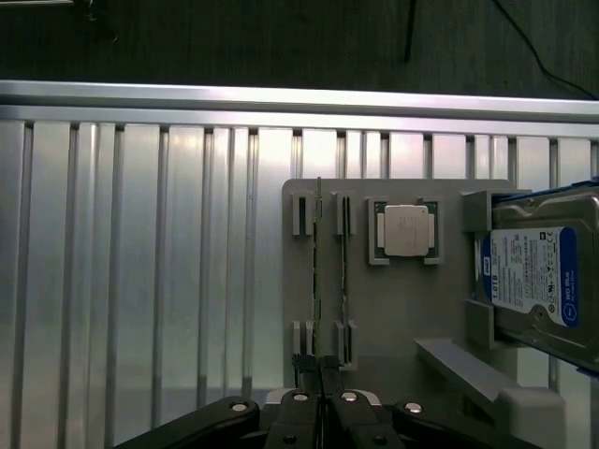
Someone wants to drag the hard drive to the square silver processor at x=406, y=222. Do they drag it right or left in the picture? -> left
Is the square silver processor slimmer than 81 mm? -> yes
